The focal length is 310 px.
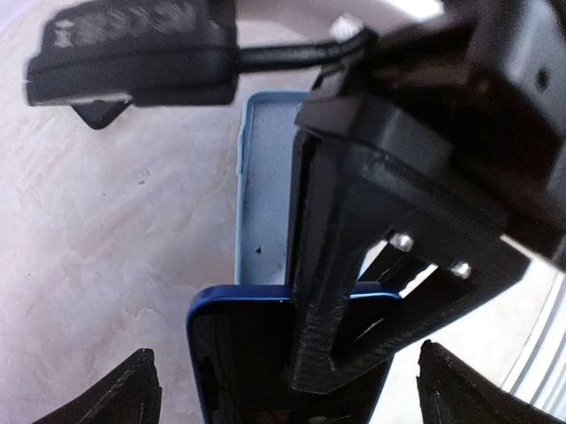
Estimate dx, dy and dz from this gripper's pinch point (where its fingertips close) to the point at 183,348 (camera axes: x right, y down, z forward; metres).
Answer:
(-0.063, 0.032, 0.078)

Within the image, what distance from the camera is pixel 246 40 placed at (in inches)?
9.65

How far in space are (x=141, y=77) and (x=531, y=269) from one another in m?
0.27

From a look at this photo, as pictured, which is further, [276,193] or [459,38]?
[276,193]

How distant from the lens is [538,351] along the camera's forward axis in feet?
0.56

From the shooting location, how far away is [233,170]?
207 millimetres

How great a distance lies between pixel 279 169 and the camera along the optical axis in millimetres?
207

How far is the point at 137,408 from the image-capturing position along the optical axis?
3.10 inches

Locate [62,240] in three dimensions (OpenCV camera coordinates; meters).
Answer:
(-0.162, 0.021, 0.188)

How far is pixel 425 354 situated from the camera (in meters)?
0.09

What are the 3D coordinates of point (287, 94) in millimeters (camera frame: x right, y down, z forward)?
(3, -87, 220)

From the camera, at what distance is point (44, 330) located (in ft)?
0.55

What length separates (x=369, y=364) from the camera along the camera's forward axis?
8.4 centimetres

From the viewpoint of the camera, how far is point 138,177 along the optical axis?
20.4 cm

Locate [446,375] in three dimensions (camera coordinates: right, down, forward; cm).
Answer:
(4.7, 4.8, 7.4)

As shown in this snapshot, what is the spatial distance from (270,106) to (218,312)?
0.576 feet

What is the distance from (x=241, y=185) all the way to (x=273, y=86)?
0.291ft

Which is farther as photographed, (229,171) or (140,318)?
(229,171)

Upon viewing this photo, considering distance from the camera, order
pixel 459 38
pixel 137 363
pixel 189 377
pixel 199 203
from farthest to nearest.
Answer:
pixel 199 203, pixel 189 377, pixel 137 363, pixel 459 38

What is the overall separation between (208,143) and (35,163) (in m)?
0.16

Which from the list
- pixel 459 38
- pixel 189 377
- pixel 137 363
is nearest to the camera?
pixel 459 38

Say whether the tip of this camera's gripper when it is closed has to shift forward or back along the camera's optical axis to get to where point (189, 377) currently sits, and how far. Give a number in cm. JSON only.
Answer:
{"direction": "forward", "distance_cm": 7.3}

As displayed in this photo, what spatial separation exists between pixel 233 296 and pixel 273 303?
11 mm

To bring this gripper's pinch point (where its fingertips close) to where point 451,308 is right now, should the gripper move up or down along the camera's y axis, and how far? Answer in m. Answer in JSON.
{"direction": "up", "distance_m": 0.025}

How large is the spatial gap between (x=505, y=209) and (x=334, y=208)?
38 mm

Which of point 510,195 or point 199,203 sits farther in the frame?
point 199,203

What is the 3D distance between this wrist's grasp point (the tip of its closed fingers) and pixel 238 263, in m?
0.10
